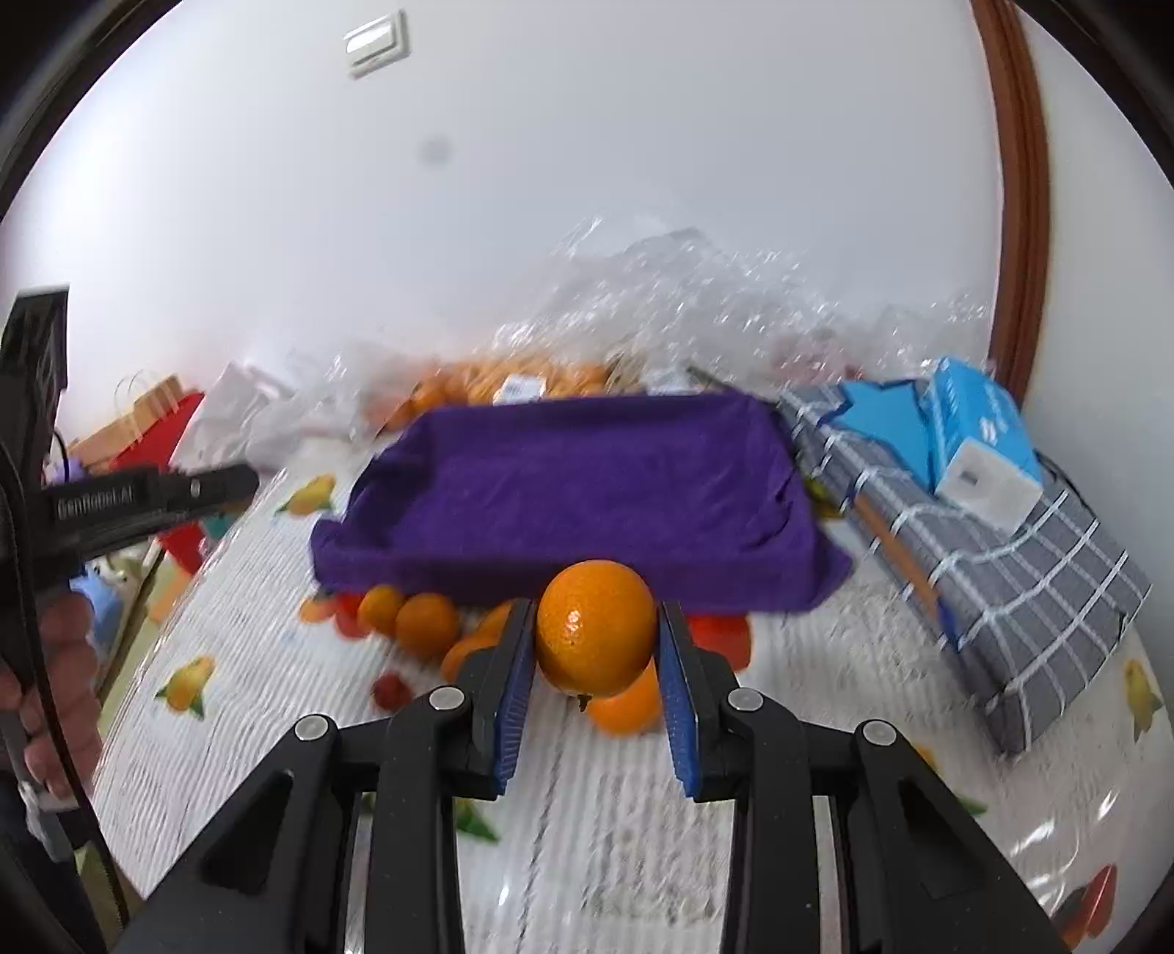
Q1. I want the one farther from the camera, the purple terry towel @ (483,501) or the orange @ (596,610).
A1. purple terry towel

Q2. Looking at the orange @ (596,610), how wide is it? Measure in inches. Leave out the unit.
A2. 1.2

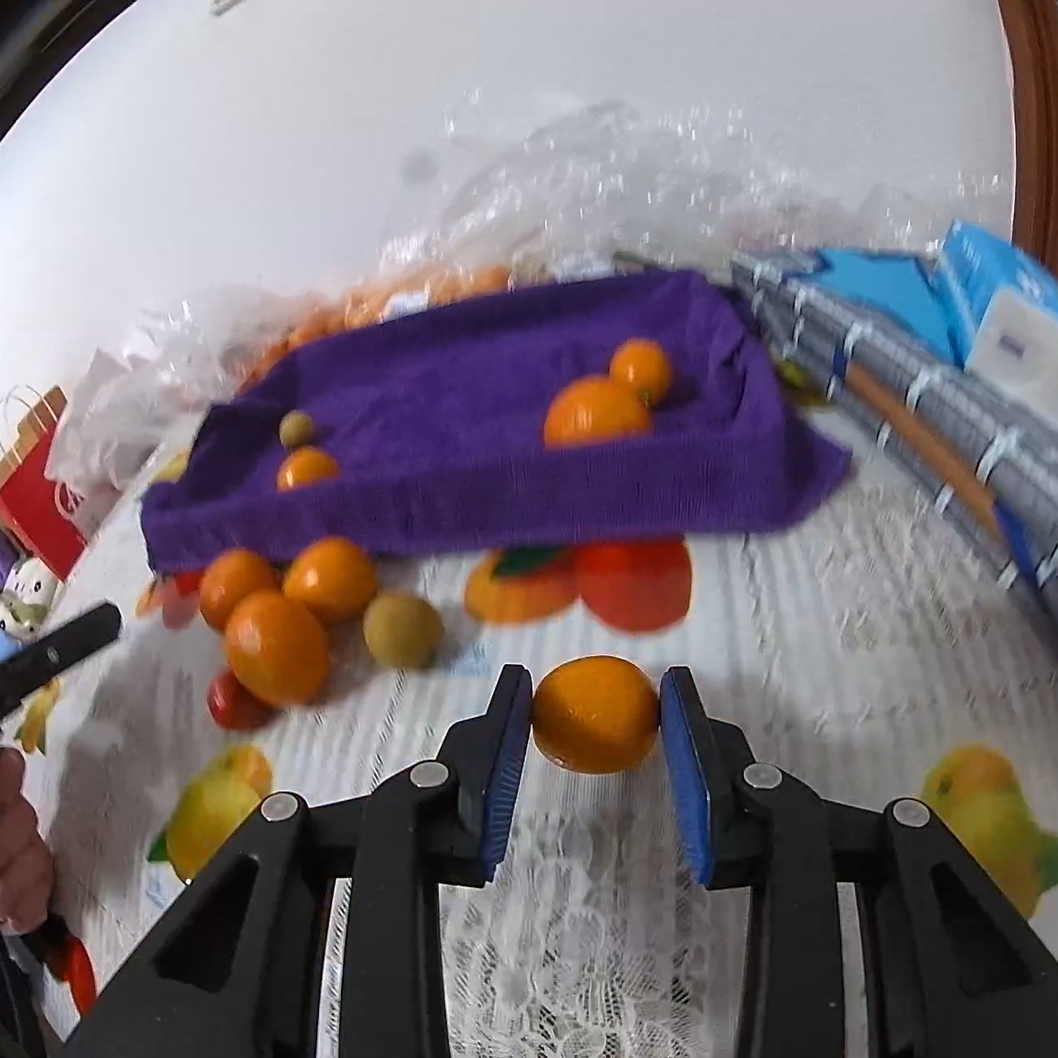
Q3. I want the one farther from the camera, the small tan-green fruit @ (403,630) or the purple towel @ (430,405).
A3. purple towel

Q4. Looking at the larger orange @ (596,706), how wide is it? Measure in inches. Leave out the unit.
A4. 1.1

